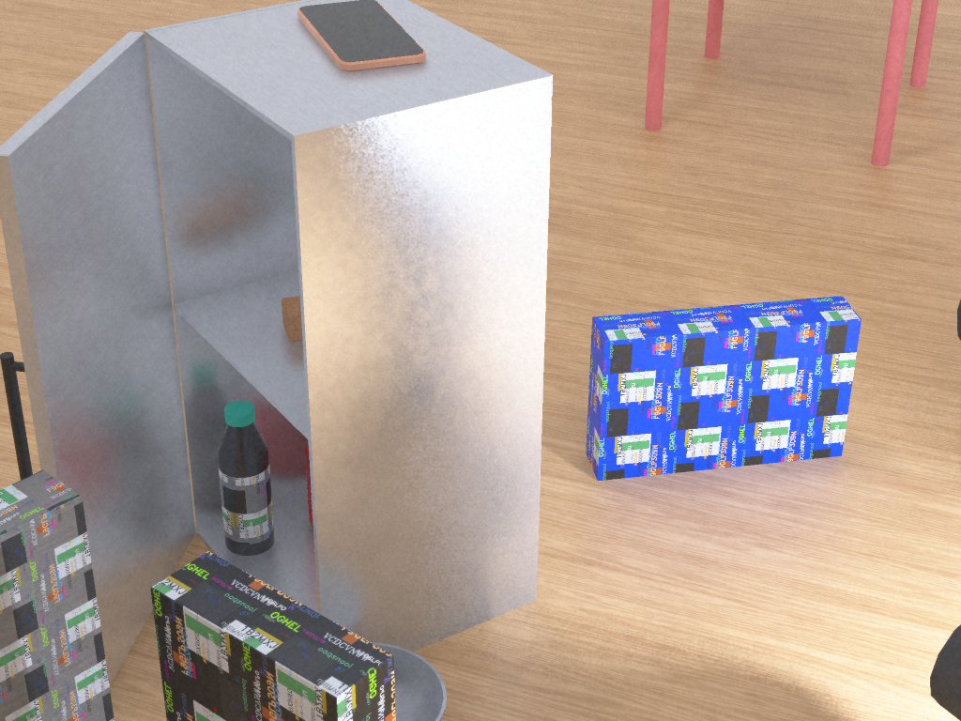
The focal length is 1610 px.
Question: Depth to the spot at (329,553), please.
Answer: 145 centimetres

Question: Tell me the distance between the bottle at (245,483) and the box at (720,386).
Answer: 53 centimetres

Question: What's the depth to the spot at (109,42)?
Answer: 306 centimetres

